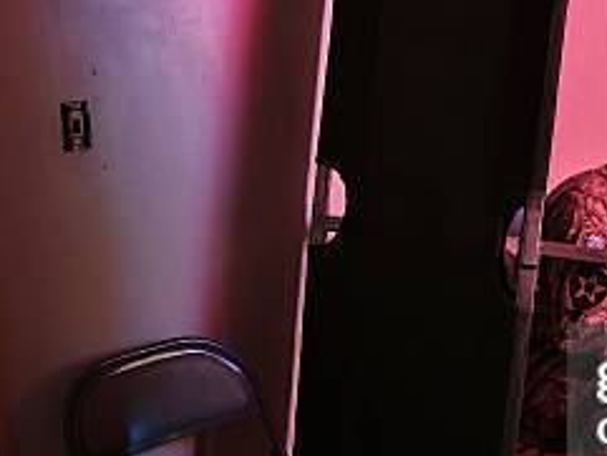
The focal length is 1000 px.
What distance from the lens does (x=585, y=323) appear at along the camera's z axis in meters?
2.36

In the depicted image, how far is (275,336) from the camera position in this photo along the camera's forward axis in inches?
99.2

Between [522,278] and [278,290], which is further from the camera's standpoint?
[278,290]

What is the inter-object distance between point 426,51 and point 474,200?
351 mm

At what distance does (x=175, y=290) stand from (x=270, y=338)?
0.30 m

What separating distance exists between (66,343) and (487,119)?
3.27 ft

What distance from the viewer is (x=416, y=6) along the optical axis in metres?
2.15

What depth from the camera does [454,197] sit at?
2047 millimetres

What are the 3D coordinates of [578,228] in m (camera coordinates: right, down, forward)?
(0.65, 0.00, 2.33)

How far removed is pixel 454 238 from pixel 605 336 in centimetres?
57

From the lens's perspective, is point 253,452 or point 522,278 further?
point 253,452

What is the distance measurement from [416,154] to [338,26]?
0.38 meters

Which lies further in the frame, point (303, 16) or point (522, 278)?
point (303, 16)

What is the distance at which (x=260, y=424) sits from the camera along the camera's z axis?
254 cm

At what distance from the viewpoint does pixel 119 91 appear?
219 cm

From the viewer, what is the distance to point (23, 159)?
6.81 feet

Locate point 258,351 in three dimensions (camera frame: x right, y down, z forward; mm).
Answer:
(-107, 304, 2502)

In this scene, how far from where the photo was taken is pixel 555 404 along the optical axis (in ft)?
7.96

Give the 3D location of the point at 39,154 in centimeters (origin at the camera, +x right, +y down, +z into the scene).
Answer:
(-52, -15, 209)

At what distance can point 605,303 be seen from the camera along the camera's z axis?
7.68 ft

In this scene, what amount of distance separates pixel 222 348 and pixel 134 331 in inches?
7.7
